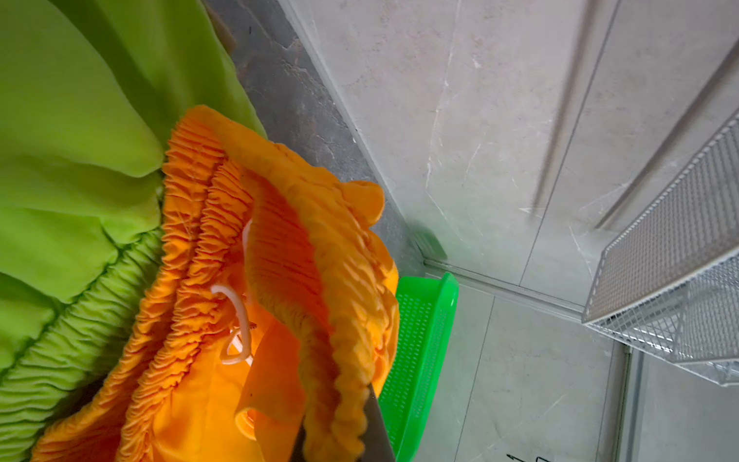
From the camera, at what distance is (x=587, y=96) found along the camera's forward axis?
0.272m

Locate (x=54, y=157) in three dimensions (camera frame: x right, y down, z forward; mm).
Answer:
(-95, -21, 89)

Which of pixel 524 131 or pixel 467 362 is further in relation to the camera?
pixel 467 362

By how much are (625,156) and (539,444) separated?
2.247ft

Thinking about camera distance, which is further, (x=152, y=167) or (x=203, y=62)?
(x=203, y=62)

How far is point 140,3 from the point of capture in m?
0.121

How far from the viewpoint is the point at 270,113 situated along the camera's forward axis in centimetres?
26.2

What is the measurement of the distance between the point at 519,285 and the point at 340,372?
33.60 inches

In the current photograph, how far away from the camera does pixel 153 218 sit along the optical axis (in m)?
0.124

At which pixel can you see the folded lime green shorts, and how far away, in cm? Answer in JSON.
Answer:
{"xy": [3, 164], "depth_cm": 7.8}

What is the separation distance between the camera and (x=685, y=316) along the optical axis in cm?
39.4

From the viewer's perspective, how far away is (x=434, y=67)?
0.965 ft

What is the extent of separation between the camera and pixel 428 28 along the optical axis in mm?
259

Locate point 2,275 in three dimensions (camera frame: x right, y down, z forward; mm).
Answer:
(-122, 14, 99)

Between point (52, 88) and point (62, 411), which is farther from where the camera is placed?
point (62, 411)

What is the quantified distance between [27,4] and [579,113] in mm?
344

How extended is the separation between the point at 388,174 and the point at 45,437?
0.449 m

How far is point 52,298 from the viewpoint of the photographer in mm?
113
